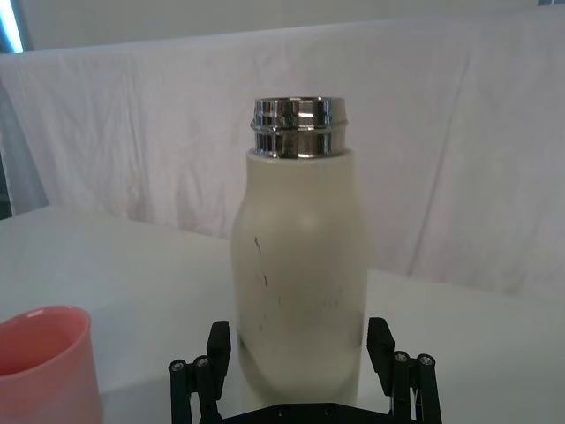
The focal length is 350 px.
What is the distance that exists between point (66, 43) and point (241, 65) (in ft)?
2.706

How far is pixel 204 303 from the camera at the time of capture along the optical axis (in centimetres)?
39.2

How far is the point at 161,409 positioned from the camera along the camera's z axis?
0.862 feet

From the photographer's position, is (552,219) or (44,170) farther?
(44,170)

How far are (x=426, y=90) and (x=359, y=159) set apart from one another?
0.118 m

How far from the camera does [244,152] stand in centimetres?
56.4

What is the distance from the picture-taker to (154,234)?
576mm

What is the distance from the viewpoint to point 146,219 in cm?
71.6

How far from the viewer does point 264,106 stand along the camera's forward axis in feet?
0.443

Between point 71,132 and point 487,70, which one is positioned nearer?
point 487,70

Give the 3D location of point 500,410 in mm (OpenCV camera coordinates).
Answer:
(160, 143, 256)

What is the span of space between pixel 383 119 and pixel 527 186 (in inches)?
7.34

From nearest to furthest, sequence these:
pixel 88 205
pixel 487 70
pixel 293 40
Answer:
pixel 487 70 → pixel 293 40 → pixel 88 205

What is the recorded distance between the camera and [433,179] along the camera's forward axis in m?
0.444

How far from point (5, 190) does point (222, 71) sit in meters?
0.659

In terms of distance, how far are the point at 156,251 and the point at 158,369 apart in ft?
0.810

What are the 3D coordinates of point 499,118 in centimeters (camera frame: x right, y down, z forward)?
(24.4, -11.3, 39.5)

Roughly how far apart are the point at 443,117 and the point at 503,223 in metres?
0.151

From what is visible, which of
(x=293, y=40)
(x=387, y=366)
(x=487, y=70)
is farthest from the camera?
(x=293, y=40)

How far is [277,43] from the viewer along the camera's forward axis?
486 millimetres

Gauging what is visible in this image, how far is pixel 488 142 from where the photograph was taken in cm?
40.6

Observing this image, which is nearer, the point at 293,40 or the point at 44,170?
the point at 293,40

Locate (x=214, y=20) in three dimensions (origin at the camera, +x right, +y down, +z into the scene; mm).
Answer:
(-164, -457, 801)
